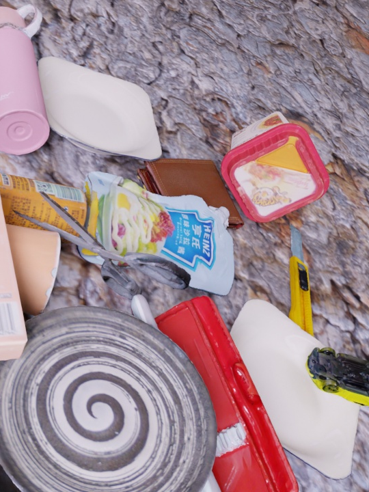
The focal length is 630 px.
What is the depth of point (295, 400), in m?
0.63
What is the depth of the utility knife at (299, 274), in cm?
78.9
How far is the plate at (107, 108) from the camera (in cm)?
78.8
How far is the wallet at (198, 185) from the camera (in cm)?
78.6
